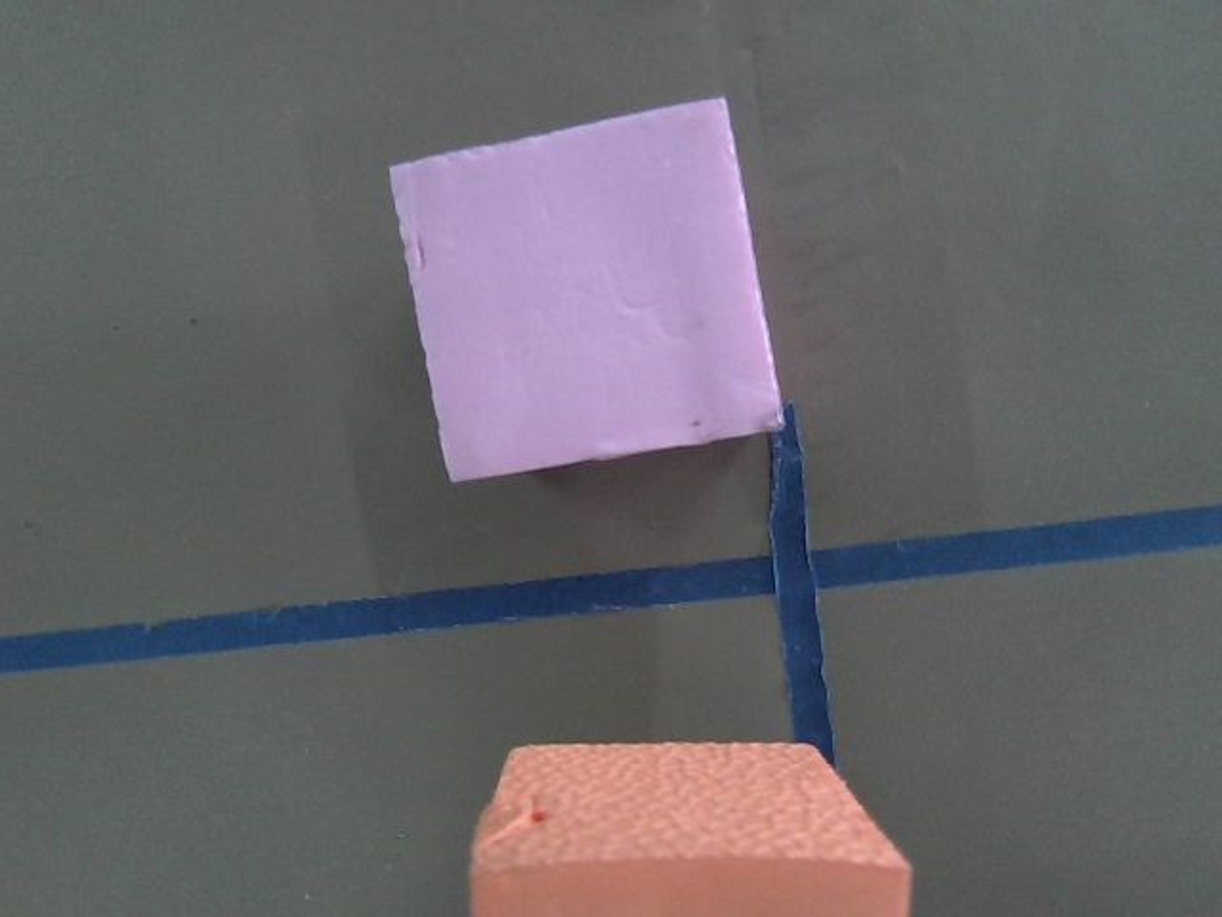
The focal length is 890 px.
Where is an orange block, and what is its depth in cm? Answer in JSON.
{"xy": [688, 831], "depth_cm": 9.9}
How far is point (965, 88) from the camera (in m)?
0.21
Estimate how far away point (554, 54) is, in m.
0.22
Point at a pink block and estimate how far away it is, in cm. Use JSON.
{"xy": [581, 287], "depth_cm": 15.9}
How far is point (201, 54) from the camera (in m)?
0.22
